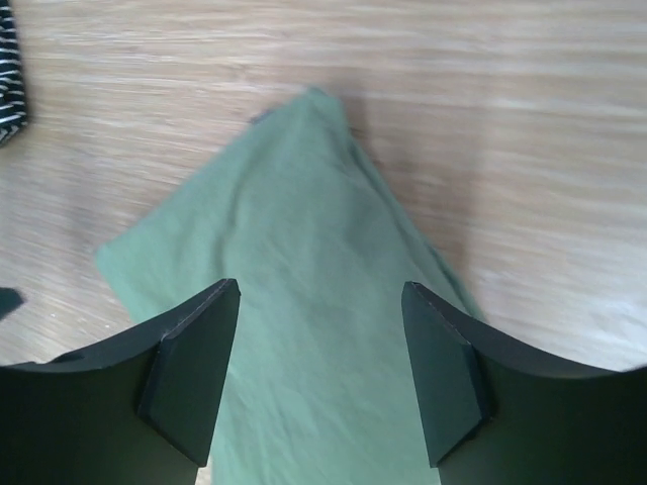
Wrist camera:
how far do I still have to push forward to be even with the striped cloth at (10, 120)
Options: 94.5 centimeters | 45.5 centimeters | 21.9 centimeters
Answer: 21.9 centimeters
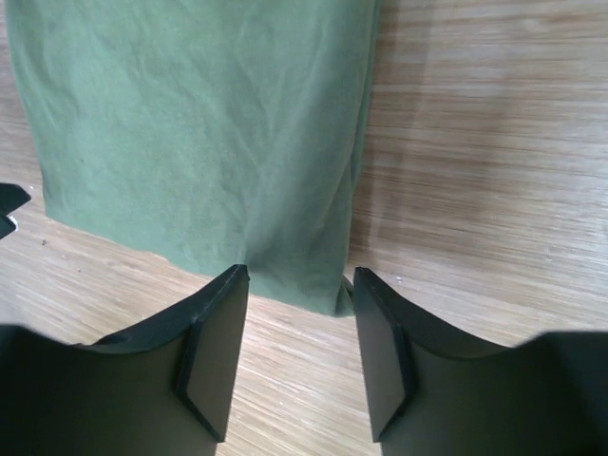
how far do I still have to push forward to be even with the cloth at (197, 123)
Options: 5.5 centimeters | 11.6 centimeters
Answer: 5.5 centimeters
